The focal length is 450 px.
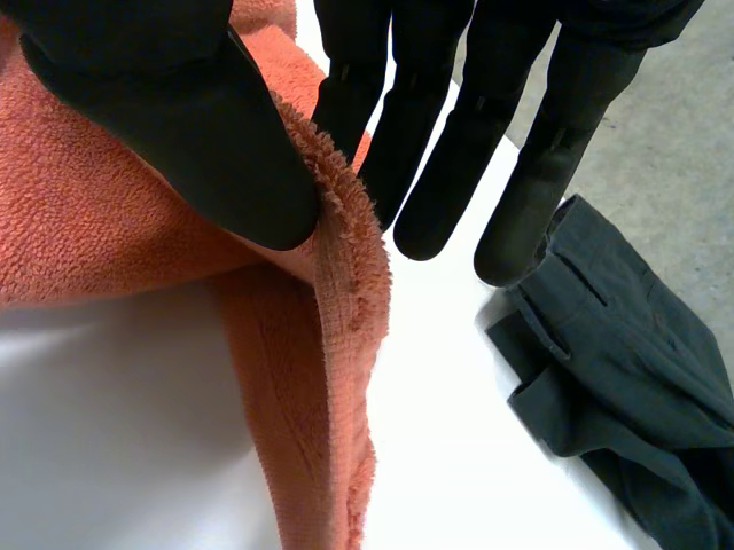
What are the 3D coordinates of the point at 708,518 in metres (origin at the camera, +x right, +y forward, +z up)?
(0.194, 0.252, -0.139)

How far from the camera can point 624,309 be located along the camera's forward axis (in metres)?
0.31

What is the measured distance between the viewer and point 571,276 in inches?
11.30

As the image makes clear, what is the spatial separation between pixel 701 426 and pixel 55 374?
0.33 metres

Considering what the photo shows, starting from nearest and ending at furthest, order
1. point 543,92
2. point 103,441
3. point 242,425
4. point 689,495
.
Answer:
1. point 103,441
2. point 242,425
3. point 689,495
4. point 543,92

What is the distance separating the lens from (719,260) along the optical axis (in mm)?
630

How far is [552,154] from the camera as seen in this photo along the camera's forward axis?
0.383ft

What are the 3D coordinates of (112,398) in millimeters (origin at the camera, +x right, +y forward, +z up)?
(-90, 162, -46)

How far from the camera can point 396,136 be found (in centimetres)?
13.2

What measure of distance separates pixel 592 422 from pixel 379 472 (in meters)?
0.15

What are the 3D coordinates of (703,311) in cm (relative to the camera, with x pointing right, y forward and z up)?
(50.9, 66.8, -6.0)

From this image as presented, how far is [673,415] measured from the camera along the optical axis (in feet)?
0.89

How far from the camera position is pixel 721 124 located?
0.56 metres

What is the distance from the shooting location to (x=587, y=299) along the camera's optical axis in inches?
11.09

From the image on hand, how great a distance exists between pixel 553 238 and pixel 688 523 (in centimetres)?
18.8

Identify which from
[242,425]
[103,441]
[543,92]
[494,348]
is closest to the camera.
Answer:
[103,441]

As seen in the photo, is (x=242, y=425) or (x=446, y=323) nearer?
(x=242, y=425)

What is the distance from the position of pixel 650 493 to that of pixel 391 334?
18.5 centimetres

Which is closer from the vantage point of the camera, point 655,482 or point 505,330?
point 655,482

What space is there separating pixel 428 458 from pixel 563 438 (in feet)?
0.36

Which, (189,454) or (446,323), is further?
(446,323)

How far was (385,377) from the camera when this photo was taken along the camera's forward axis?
24.7cm

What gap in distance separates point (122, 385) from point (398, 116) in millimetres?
136
